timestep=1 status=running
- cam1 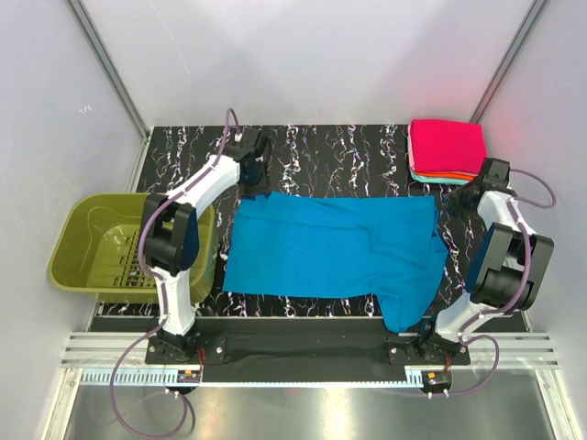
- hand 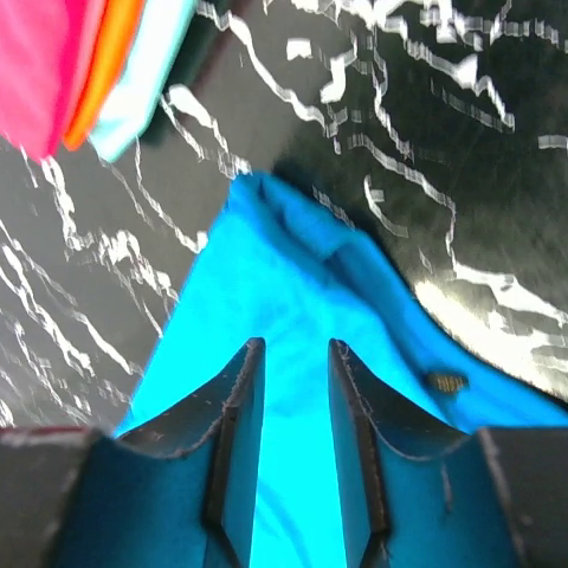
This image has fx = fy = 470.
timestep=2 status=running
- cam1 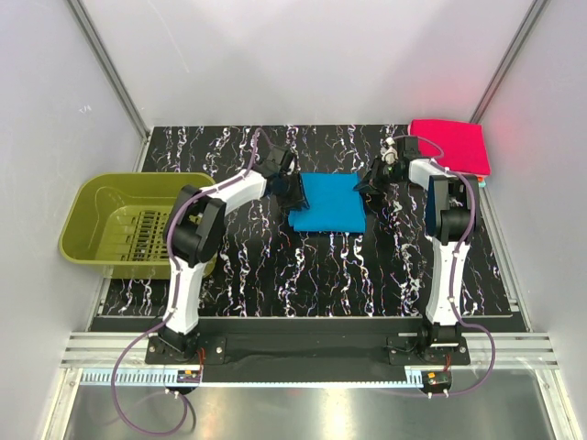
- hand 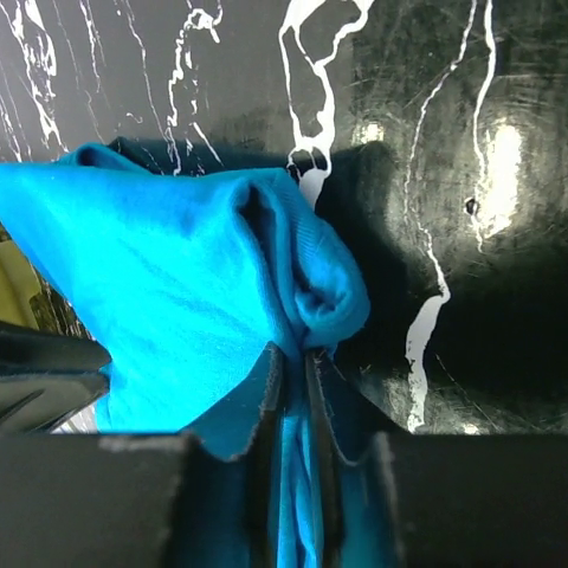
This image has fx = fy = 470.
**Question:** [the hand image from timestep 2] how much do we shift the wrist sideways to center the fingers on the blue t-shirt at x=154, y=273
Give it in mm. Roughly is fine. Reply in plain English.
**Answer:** I need to move sideways to line up with the blue t-shirt at x=154, y=273, and the move is 55mm left.

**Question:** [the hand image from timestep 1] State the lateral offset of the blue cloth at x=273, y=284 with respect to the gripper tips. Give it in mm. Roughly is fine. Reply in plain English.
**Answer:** The arm's lateral step to align the jaws with the blue cloth at x=273, y=284 is 11mm left.

